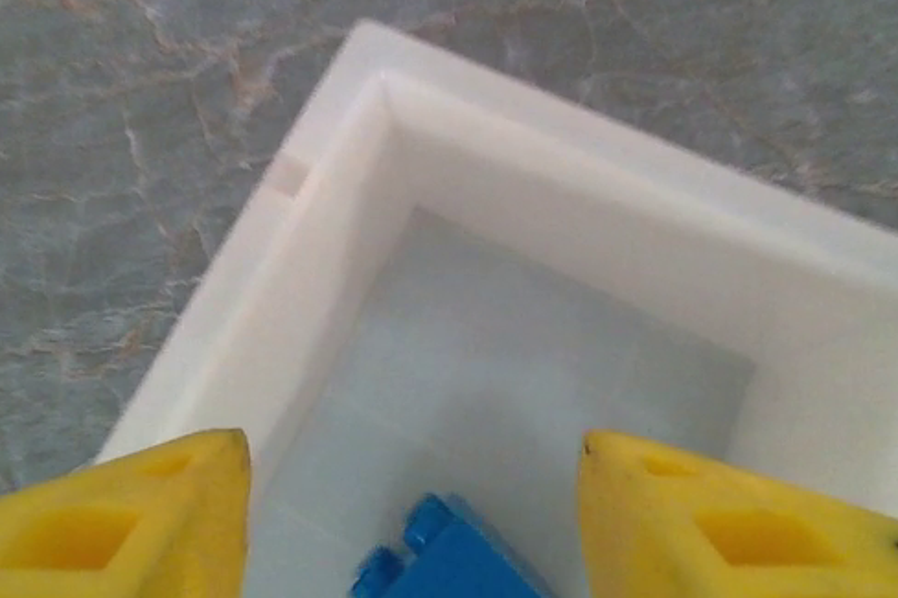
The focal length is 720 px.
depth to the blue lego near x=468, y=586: 14.5 centimetres
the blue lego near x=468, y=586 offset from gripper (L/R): 1.1 centimetres right
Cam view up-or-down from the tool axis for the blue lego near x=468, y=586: down
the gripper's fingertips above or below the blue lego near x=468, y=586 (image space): above
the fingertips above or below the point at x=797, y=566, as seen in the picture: above
